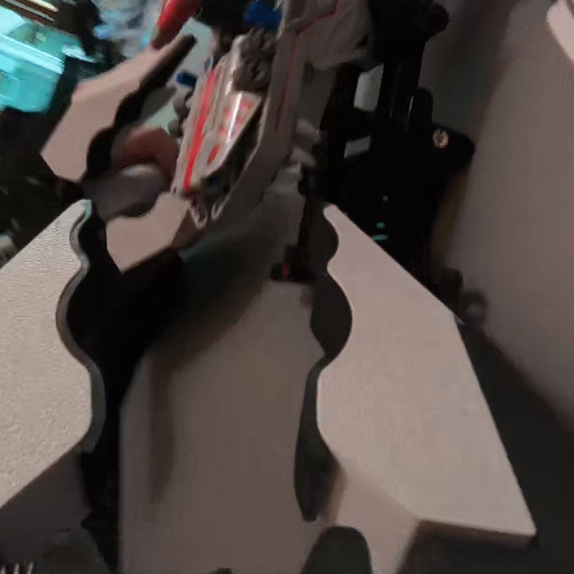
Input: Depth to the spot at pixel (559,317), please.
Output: 123 mm
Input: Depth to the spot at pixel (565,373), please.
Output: 119 mm
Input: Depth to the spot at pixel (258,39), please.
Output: 135 mm
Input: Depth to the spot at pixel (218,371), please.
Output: 262 mm
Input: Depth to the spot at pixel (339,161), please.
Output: 165 mm
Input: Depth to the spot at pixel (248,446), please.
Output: 217 mm
